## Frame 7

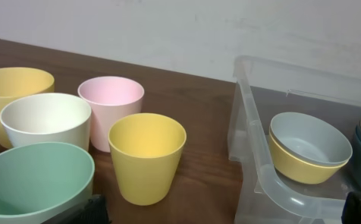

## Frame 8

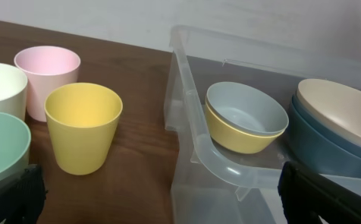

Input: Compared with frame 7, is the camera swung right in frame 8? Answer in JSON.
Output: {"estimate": "yes"}
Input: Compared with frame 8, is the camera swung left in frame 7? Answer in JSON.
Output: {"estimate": "yes"}
